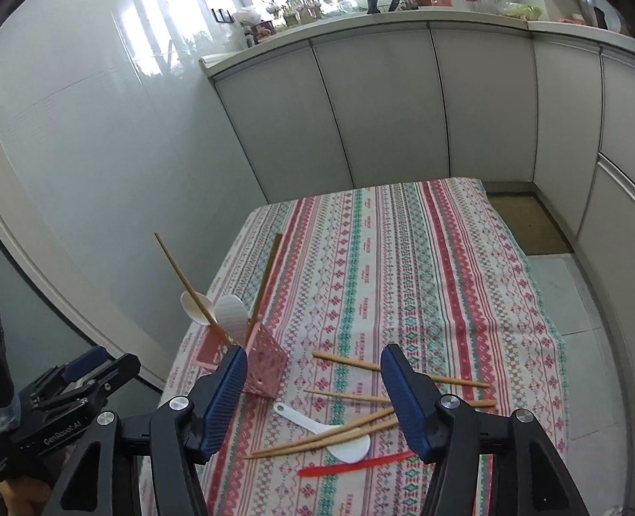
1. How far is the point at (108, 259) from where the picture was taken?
About 47.1 cm.
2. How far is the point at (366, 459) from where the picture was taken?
About 23.9 cm.
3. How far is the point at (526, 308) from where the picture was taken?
About 29.7 cm.
